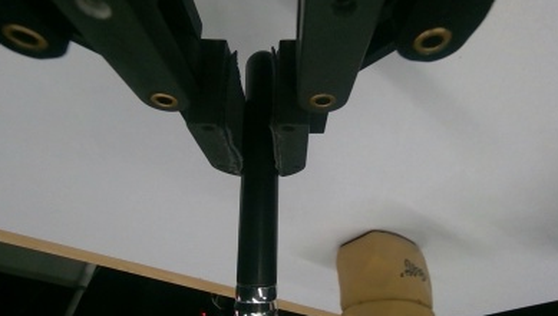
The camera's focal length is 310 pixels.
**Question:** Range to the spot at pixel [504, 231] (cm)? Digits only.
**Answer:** 26.8

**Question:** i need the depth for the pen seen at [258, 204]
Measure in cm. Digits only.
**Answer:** 8.4

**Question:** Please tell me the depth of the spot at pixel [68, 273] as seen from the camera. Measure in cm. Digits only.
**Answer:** 135.3

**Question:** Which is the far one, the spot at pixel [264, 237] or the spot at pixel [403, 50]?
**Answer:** spot at pixel [264, 237]

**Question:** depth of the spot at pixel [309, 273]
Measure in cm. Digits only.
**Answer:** 35.4

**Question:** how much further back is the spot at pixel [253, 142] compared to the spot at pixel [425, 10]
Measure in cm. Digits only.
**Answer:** 4.4

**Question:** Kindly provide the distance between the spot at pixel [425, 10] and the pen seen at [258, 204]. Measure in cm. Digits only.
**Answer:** 5.8

